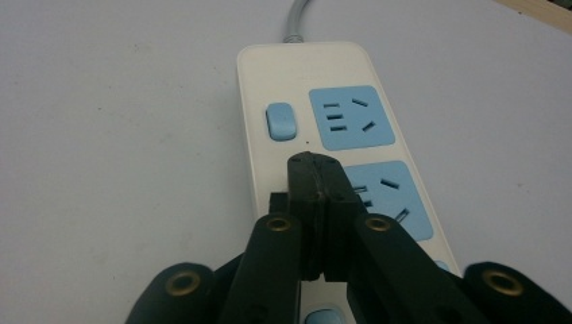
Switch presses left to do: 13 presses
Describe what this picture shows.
A black gripper is held over a white power strip with blue sockets and switches, lying on a pale surface with a grey cable running off the top of the view.
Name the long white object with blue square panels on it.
It is a power strip.
what is distance of the blue switch at (281, 122) to the camera
In meters, please.
0.126 m
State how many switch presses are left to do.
13 presses
